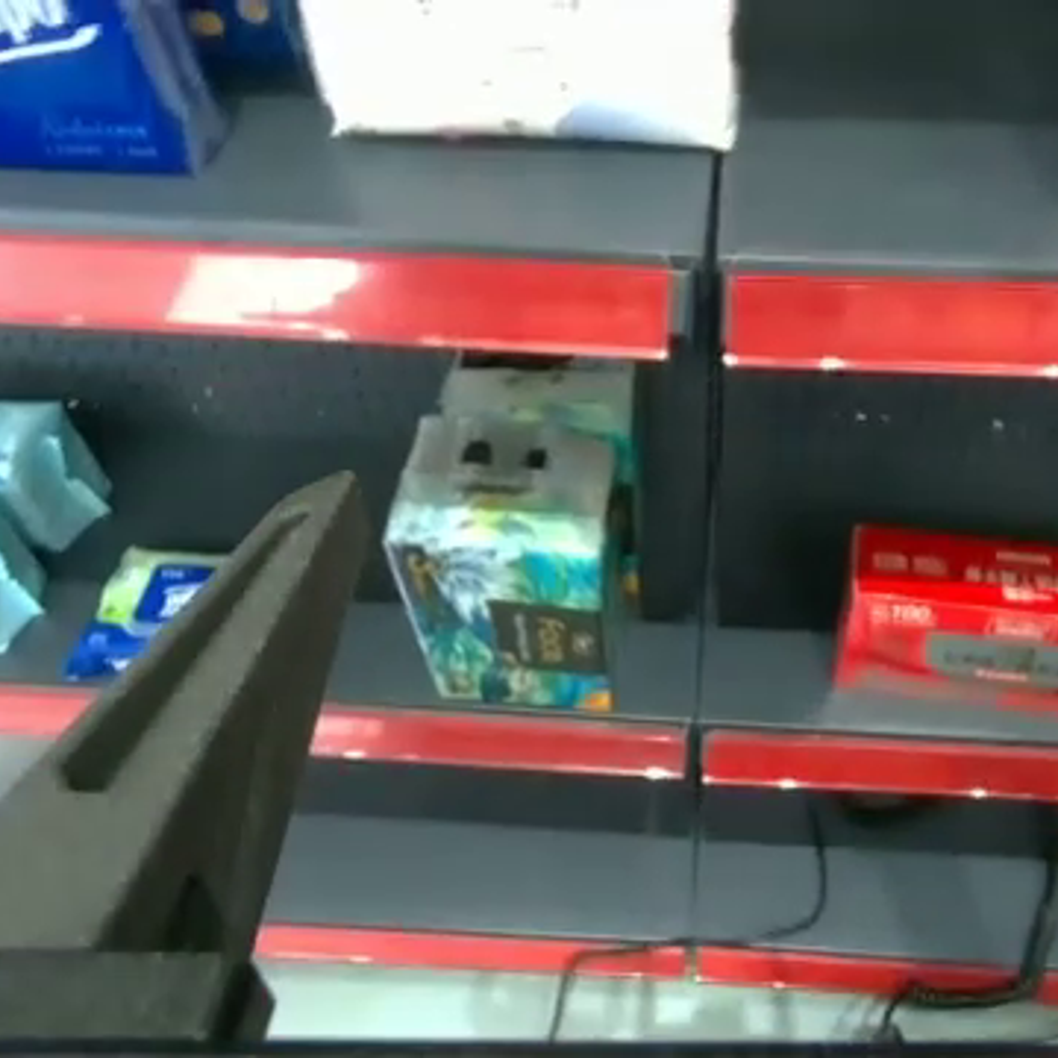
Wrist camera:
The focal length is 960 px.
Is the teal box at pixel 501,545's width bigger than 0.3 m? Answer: no
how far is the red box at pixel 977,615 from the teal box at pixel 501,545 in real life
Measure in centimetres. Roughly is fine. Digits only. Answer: 33
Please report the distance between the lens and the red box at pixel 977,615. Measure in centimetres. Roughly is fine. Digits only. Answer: 66
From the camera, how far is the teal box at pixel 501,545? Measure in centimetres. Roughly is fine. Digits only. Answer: 59
